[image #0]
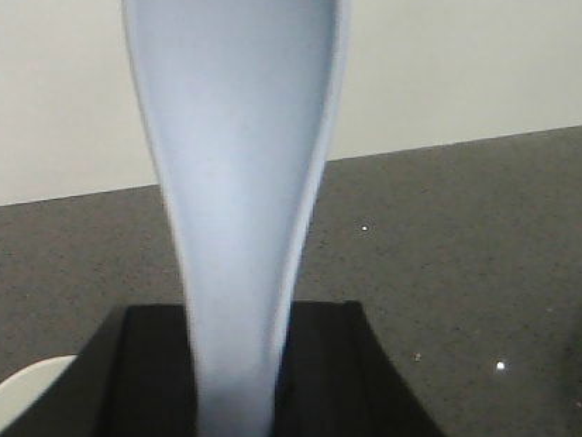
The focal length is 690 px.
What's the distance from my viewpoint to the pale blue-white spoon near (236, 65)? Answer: Roughly 0.104 m.
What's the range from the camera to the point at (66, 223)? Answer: Roughly 0.649 m.
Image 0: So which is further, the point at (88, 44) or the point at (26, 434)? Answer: The point at (88, 44).
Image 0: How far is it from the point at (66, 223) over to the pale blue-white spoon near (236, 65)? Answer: Roughly 0.583 m.
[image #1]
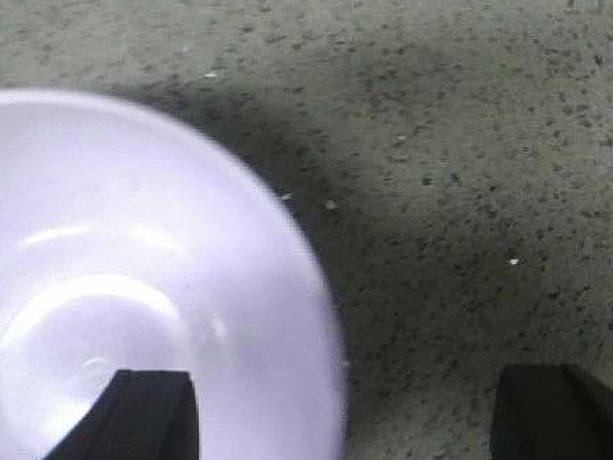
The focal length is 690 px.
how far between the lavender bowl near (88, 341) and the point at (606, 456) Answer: Roughly 0.148 m.
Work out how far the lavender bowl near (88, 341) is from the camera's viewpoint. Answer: Roughly 0.196 m.
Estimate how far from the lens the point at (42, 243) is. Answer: Roughly 0.192 m.
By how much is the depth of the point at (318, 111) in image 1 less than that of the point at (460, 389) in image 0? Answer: 0.300 m.
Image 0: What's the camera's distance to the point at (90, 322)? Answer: Roughly 0.550 m.
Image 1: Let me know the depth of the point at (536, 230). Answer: Roughly 0.215 m.
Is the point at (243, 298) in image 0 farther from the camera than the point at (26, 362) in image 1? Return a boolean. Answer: False
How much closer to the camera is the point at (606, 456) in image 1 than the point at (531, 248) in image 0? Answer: 0.558 m.
